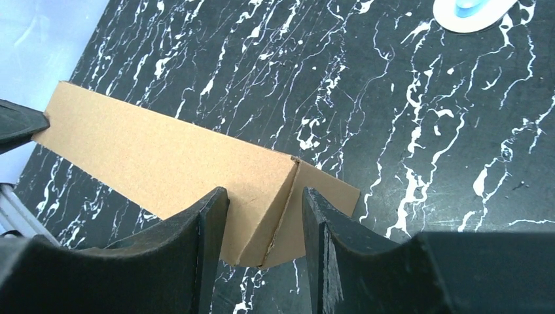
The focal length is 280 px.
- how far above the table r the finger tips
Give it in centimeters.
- about 18.4 centimetres
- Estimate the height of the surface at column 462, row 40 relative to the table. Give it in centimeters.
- about 0.0 centimetres
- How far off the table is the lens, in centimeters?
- about 31.8 centimetres
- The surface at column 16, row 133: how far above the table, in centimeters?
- about 19.9 centimetres
